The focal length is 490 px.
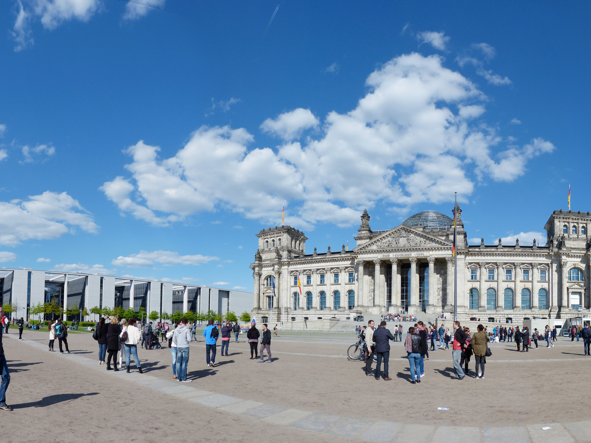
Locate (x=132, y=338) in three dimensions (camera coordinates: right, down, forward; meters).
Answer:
(-5.68, 4.09, 17.32)

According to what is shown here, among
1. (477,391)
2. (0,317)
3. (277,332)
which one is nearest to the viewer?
(0,317)

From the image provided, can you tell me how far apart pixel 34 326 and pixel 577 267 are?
81.8 meters

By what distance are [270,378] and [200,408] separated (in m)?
5.52

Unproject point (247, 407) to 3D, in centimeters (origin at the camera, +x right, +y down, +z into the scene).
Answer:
(-110, 433, 1141)

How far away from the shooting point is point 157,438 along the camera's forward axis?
8568 millimetres

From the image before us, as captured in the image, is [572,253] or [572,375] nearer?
[572,375]

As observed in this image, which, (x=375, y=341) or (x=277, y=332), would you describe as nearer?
(x=375, y=341)

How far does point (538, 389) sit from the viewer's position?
14586mm

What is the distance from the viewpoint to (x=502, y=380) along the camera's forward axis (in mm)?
16885

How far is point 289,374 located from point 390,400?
5.77 m

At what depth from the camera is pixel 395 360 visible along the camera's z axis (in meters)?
24.5

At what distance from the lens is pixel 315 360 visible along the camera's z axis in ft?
77.4

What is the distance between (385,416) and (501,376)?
9325 millimetres

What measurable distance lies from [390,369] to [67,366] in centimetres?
1274

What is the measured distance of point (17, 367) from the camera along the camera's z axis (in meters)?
18.0

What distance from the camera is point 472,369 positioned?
1996 centimetres

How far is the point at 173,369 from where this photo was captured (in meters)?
16.1

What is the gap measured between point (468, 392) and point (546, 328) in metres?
30.5

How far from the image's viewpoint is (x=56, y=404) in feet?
36.3

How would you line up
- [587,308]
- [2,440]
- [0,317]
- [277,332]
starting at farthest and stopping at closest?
[587,308]
[277,332]
[0,317]
[2,440]

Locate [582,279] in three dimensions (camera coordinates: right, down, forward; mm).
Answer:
(46065, 9277, 77558)

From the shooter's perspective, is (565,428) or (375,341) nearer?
(565,428)
